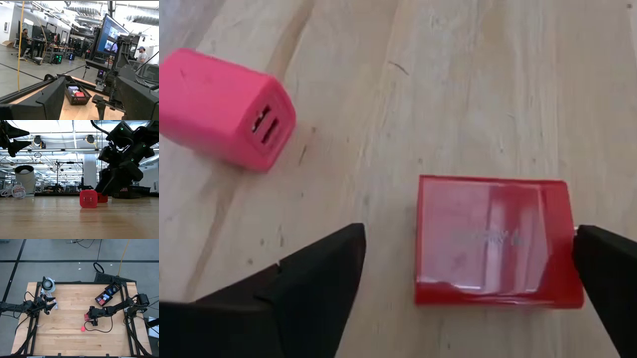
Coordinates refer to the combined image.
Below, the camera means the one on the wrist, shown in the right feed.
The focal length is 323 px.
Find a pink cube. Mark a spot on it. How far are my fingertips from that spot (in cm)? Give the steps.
Where the fingertips would meet: pixel (467, 236), depth ≈ 10.9 cm
Pink cube: pixel (211, 107), depth ≈ 11.0 cm
Forward = object depth − fingertip depth = 11.0 − 10.9 = 0.1 cm
Right of the fingertips ≈ -8.8 cm
Down from the fingertips ≈ -4.4 cm
Straight-line distance = √(forward² + right² + down²) = √(0.1² + (-8.8)² + (-4.4)²) = 9.8 cm
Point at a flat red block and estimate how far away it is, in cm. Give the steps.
Location: (495, 253)
Opposite edges: (499, 304), (503, 179)
Apparent span = √((503 − 499)² + (304 − 179)²) = 125 px
True span ≈ 4.2 cm
Distance = focal length × true span ÷ apparent span = 323 × 4.2 ÷ 125 = 10.9 cm
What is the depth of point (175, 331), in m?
0.039
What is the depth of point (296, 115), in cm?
14.7
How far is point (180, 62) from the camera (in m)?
0.114
